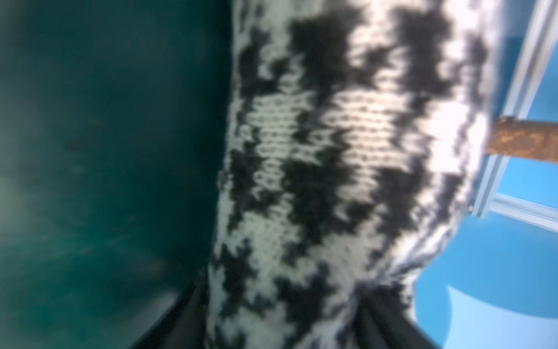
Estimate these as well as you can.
<question>In this image, is the surface at (498, 267) over 300 mm away from the camera? Return a boolean.</question>
<answer>true</answer>
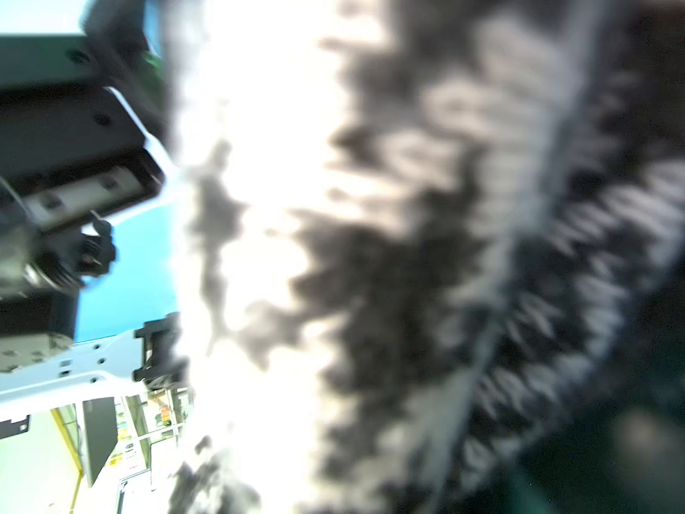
<question>In this image, is the surface at (51, 84) over 300 mm away from the camera? Return a boolean.</question>
<answer>false</answer>
